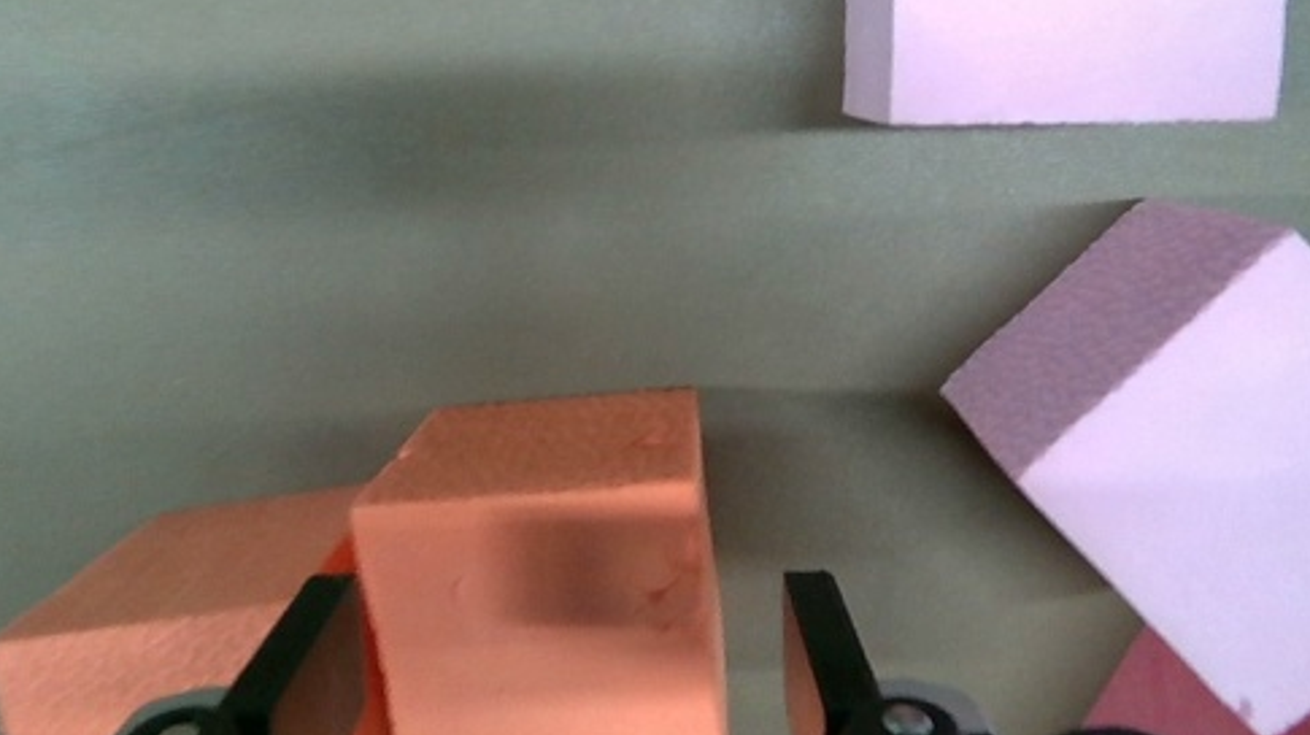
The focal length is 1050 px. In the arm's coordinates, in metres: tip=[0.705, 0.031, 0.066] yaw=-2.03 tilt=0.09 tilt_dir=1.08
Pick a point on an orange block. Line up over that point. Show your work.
Orange block: at (182, 603)
Where the gripper would land: (581, 582)
Offset right in the image: about -0.073 m
Offset up in the image: about -0.008 m
Image right, in the arm's axes = (cos(yaw), sin(yaw)) = (cos(-2.03), sin(-2.03)) = (-0.443, -0.896)
Image up, in the arm's axes = (-sin(yaw), cos(yaw)) = (0.896, -0.443)
Move = offset right * image right + offset up * image up = -0.073 * (-0.443, -0.896) + (-0.008) * (0.896, -0.443) = (0.025, 0.069) m
Goal = tip + move = (0.705, 0.031) + (0.025, 0.069) = (0.730, 0.100) m
Distance to move = sqrt(0.025^2 + 0.069^2) = 0.073 m
Lined up to begin with (within 0.02 m)? 0.073 >= 0.02, so no
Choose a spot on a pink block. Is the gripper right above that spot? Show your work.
Pink block: at (1203, 403)
Where the gripper would land: (581, 582)
Offset right in the image: about 0.101 m
Offset up in the image: about 0.031 m
Image right, in the arm's axes = (cos(yaw), sin(yaw)) = (cos(-2.03), sin(-2.03)) = (-0.443, -0.896)
Image up, in the arm's axes = (-sin(yaw), cos(yaw)) = (0.896, -0.443)
Move = offset right * image right + offset up * image up = 0.101 * (-0.443, -0.896) + 0.031 * (0.896, -0.443) = (-0.017, -0.104) m
Goal = tip + move = (0.705, 0.031) + (-0.017, -0.104) = (0.688, -0.073) m
Distance to move = sqrt((-0.017)^2 + (-0.104)^2) = 0.105 m
Lined up (within 0.02 m)? 0.105 >= 0.02, so no
